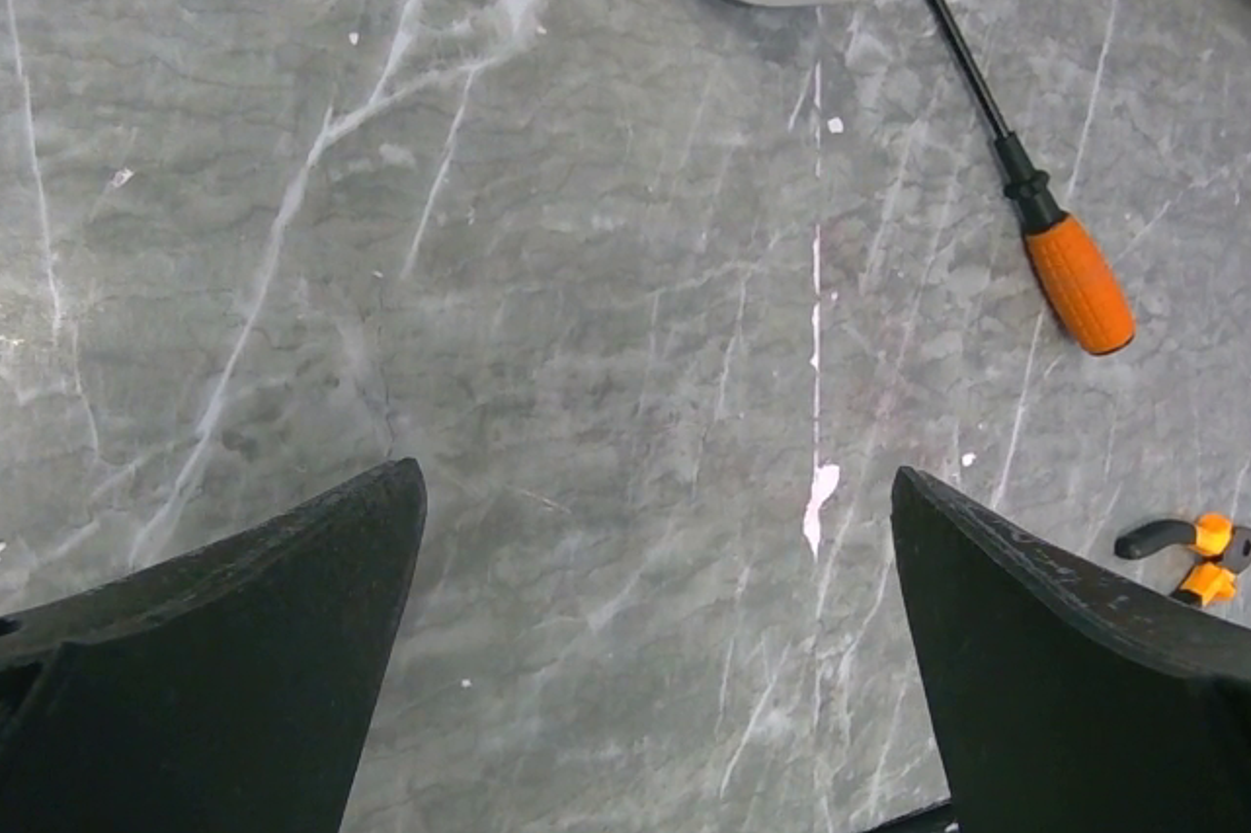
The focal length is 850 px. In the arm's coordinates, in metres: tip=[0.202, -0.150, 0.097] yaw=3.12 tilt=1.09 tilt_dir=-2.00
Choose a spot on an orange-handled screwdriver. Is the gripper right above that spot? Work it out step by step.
Orange-handled screwdriver: at (1074, 283)
Where the gripper would land: (462, 465)
Error right in the picture ≈ 0.254 m
Error up in the picture ≈ 0.075 m
Picture right, in the arm's axes = (cos(yaw), sin(yaw)) = (cos(3.12), sin(3.12)) = (-1.000, 0.022)
Picture up, in the arm's axes = (-sin(yaw), cos(yaw)) = (-0.022, -1.000)
Move = error right × picture right + error up × picture up = 0.254 × (-1.000, 0.022) + 0.075 × (-0.022, -1.000) = (-0.256, -0.069) m
Goal = tip + move = (0.202, -0.150) + (-0.256, -0.069) = (-0.054, -0.219) m
Length of the move = √((-0.256)² + (-0.069)²) = 0.265 m
Lined up (within 0.02 m)? 0.265 ≥ 0.02, so no
